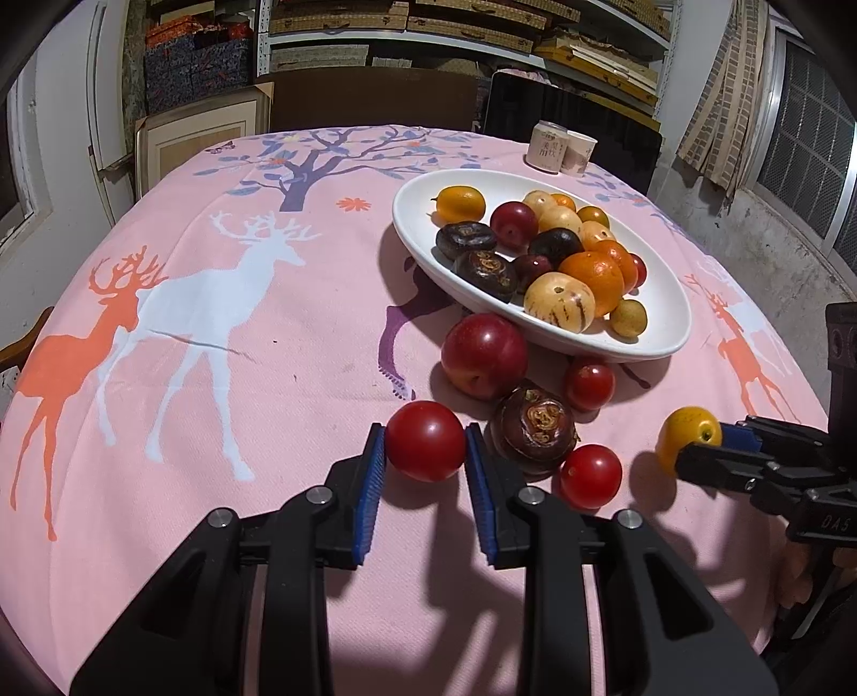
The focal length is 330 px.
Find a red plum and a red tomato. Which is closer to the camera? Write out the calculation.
Red plum: pixel (485, 356), depth ≈ 14.1 cm
Red tomato: pixel (426, 452), depth ≈ 10.7 cm
Comparison: 10.7 < 14.1
Answer: red tomato
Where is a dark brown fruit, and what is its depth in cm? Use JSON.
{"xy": [534, 428], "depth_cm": 13.2}
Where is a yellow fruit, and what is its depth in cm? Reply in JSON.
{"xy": [680, 433], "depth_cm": 11.4}
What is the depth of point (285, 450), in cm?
12.9
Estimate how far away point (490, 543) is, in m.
0.07
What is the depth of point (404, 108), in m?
1.05
